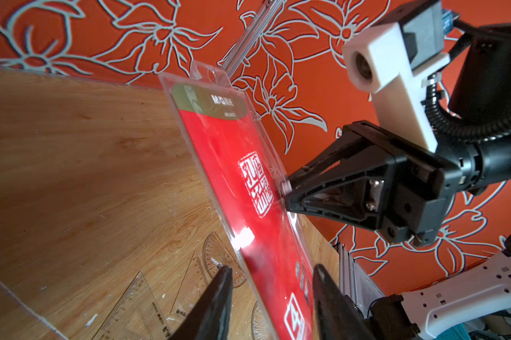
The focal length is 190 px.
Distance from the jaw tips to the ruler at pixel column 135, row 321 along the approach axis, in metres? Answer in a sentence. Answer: Measured along the approach axis, the fingertips are short of the ruler at pixel column 135, row 321 by 0.054 m.
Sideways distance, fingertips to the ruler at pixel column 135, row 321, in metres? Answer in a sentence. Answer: The lateral move that lines the hand up with the ruler at pixel column 135, row 321 is 0.150 m left.
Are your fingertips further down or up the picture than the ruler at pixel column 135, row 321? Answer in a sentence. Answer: In the picture, the fingertips appear further up.
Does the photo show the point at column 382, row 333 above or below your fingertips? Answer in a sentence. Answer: The point at column 382, row 333 appears below the fingertips in the photo.
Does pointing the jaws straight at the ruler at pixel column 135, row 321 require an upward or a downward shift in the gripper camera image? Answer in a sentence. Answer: For the jaws to point directly at the ruler at pixel column 135, row 321, the camera frame direction is down.
